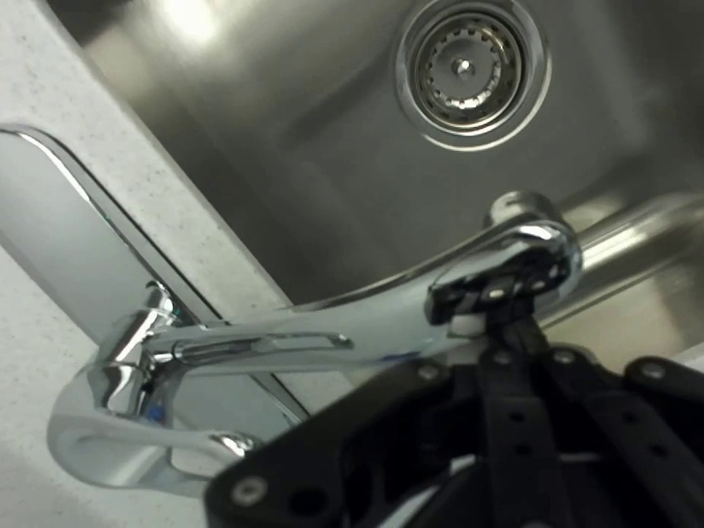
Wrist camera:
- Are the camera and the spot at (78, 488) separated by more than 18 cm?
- yes
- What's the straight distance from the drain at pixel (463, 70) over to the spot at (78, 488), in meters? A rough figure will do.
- 0.40 m
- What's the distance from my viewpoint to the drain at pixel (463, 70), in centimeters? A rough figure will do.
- 41 cm
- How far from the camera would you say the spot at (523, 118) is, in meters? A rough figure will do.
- 0.42 m
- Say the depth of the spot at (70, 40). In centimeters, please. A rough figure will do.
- 26 cm
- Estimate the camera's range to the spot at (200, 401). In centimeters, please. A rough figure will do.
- 33 cm
